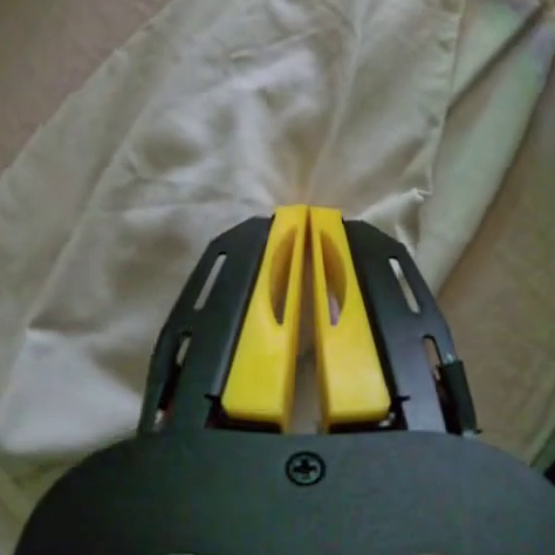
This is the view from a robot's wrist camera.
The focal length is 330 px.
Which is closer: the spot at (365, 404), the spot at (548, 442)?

the spot at (365, 404)

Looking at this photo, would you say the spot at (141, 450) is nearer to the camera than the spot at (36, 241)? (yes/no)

yes

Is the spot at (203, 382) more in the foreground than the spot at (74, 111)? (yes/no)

yes

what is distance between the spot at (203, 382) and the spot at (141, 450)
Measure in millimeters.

20 millimetres

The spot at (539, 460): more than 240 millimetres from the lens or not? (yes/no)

no

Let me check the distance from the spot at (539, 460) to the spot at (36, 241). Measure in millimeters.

271 millimetres

